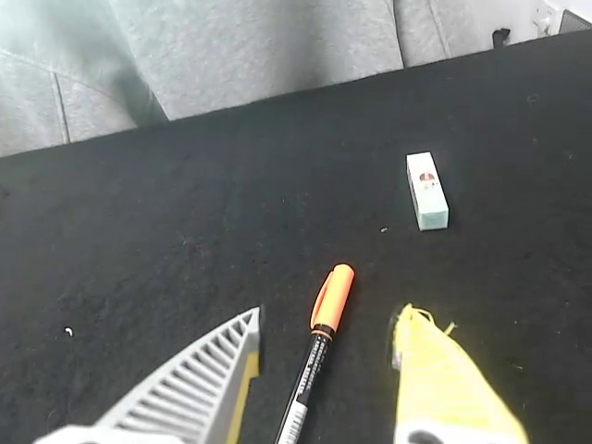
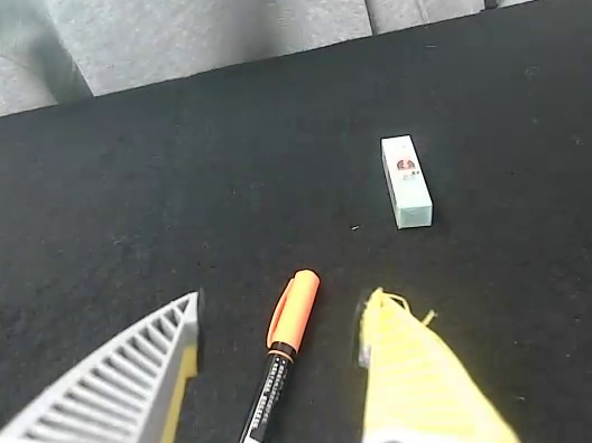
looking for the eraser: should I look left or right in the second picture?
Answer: right
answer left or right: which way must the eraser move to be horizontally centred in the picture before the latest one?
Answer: left
